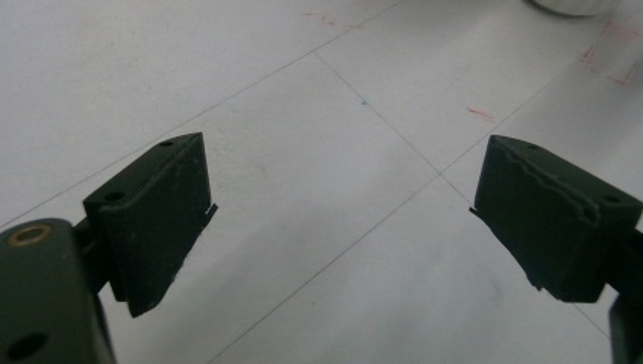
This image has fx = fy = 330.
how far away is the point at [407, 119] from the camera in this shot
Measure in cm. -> about 16.0 cm
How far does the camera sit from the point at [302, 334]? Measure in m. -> about 0.118 m
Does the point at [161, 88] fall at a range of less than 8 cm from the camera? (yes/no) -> no
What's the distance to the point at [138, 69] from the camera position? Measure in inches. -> about 6.6 in
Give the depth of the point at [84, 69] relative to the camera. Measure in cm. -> about 16.6 cm
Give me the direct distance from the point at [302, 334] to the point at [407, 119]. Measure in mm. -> about 107 mm
